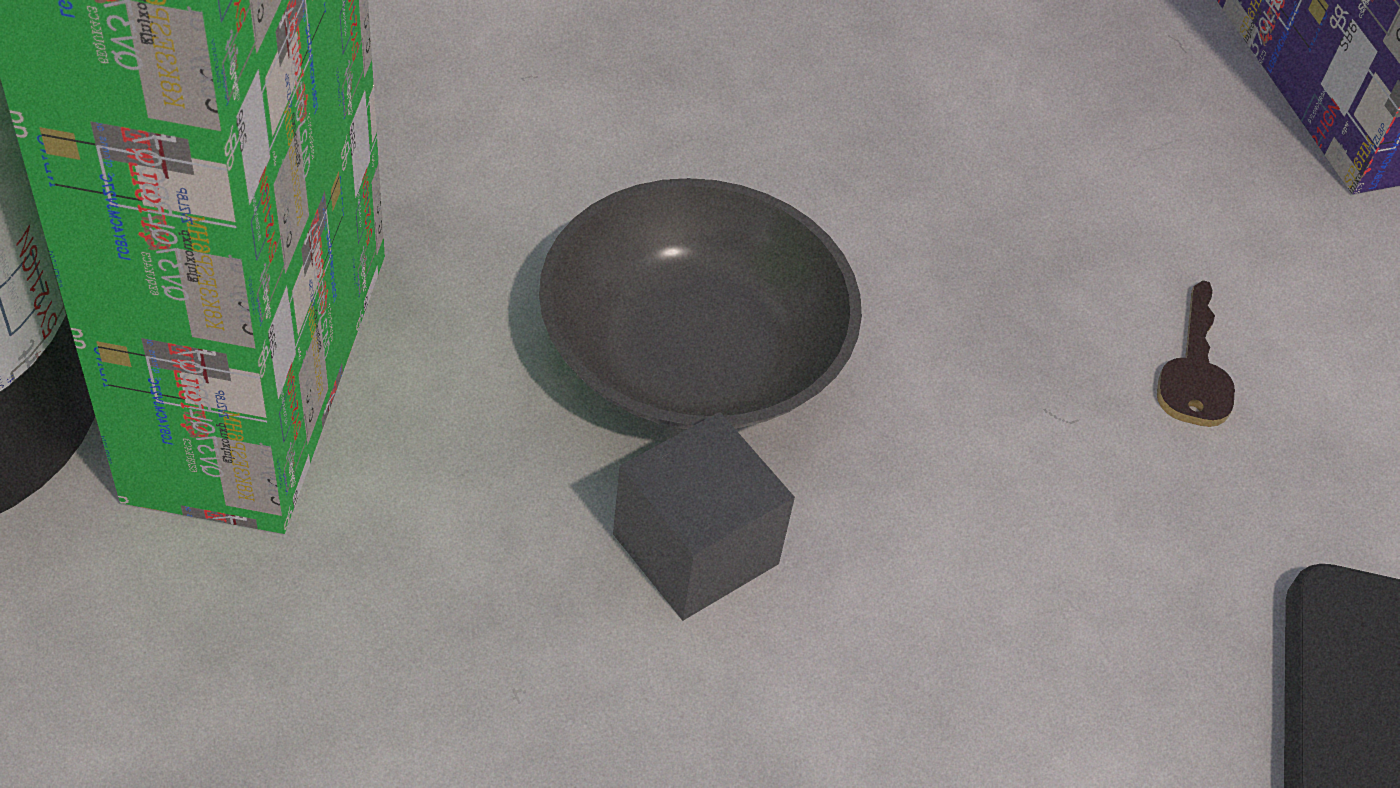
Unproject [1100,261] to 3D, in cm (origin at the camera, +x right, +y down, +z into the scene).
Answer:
(11.3, -3.7, 51.9)

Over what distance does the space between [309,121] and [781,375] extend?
144 millimetres

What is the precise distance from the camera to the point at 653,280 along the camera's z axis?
19.43 inches

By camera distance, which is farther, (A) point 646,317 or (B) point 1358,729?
(A) point 646,317

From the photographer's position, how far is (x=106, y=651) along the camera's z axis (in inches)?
16.41

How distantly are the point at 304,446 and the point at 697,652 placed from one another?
0.350 ft

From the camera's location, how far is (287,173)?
0.383 m

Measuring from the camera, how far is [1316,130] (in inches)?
21.84

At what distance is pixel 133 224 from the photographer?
35.8 centimetres

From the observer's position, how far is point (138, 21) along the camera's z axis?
12.40 inches

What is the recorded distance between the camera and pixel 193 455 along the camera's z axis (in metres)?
0.418

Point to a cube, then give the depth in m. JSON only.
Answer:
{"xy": [701, 514], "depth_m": 0.419}

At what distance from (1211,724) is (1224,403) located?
0.096 meters

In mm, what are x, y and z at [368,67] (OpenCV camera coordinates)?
(-79, -78, 437)

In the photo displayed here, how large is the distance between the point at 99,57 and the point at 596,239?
0.181m

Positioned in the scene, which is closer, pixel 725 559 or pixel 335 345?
pixel 725 559

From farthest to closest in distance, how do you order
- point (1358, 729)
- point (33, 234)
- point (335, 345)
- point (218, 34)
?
point (335, 345), point (1358, 729), point (33, 234), point (218, 34)

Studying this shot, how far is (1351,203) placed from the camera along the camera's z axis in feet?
1.781
